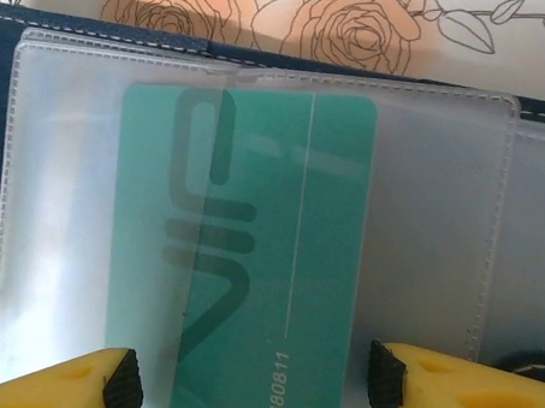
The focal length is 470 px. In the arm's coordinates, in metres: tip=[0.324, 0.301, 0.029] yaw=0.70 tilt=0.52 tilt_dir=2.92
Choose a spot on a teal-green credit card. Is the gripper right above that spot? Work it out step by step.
Teal-green credit card: at (246, 261)
Spot straight below the gripper: (254, 367)
Offset right in the picture ~ 0.000 m
Offset up in the picture ~ 0.022 m
Picture right, in the arm's axes = (cos(yaw), sin(yaw)) = (cos(0.70), sin(0.70)) = (0.765, 0.644)
Picture up, in the arm's axes = (-sin(yaw), cos(yaw)) = (-0.644, 0.765)
Move = offset right * picture right + offset up * picture up = 0.000 * (0.765, 0.644) + 0.022 * (-0.644, 0.765) = (-0.014, 0.017) m
Goal = tip + move = (0.324, 0.301) + (-0.014, 0.017) = (0.310, 0.318) m
Length of the move = sqrt((-0.014)**2 + 0.017**2) = 0.022 m
Lined up (within 0.02 m)? 0.022 >= 0.02, so no
